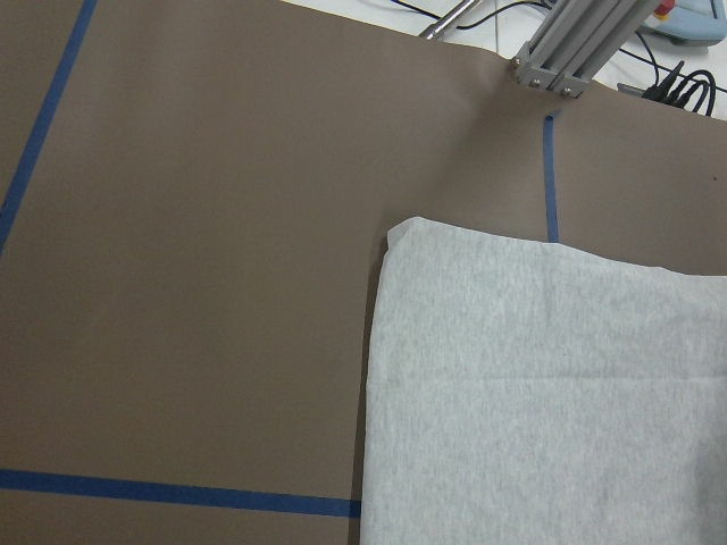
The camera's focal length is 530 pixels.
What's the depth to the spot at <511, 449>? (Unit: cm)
Roughly 36.1 centimetres
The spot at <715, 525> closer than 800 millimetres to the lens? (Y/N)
Y
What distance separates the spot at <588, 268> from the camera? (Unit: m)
Roughly 0.416 metres
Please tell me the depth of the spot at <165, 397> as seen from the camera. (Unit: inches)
Roughly 12.6 inches
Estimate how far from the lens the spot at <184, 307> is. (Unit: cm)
Roughly 34.2 centimetres
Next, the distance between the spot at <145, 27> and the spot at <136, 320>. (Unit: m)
Roughly 0.238 metres
